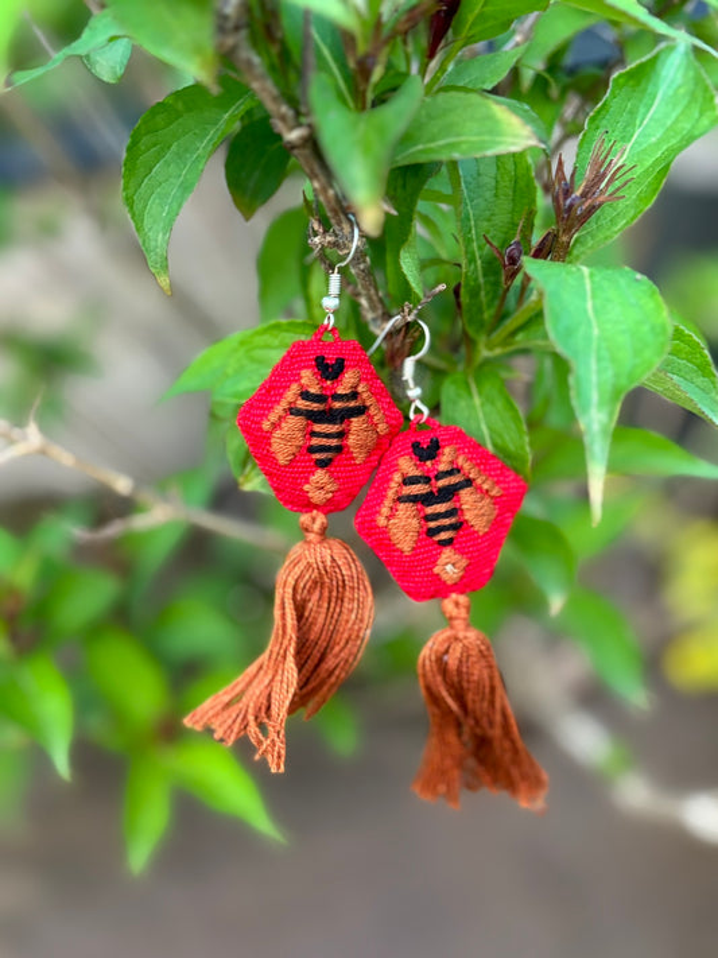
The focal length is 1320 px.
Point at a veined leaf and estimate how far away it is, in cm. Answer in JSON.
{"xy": [601, 345], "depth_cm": 16.5}
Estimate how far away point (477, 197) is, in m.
0.20
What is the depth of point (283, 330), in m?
0.20
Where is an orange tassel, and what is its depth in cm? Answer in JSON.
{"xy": [298, 647], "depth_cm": 20.7}
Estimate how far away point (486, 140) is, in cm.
16.8
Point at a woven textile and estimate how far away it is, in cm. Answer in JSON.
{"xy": [319, 423], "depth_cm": 19.5}
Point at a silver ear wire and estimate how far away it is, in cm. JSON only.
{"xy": [337, 280], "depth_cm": 19.3}
